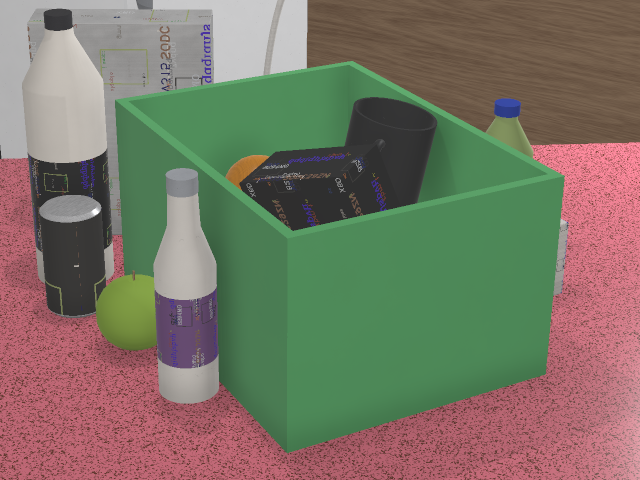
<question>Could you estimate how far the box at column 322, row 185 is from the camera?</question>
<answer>1.32 m.</answer>
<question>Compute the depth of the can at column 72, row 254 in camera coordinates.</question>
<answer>1.45 m.</answer>
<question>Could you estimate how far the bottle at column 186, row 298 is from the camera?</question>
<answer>1.29 m.</answer>
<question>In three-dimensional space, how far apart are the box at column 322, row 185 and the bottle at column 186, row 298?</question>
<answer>0.17 m.</answer>
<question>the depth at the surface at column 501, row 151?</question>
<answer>1.36 m.</answer>
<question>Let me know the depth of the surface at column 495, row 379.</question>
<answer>1.36 m.</answer>
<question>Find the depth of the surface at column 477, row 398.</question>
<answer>1.35 m.</answer>
